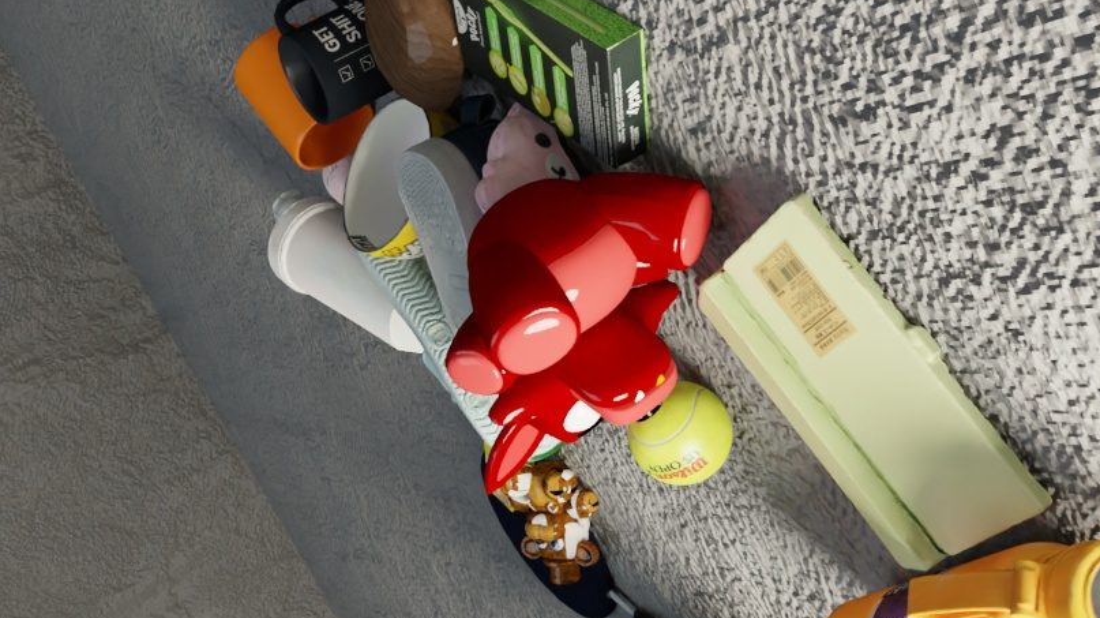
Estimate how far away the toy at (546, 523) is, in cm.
108.5
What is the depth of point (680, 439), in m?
0.76
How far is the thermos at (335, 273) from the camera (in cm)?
116.9
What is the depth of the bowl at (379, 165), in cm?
91.1
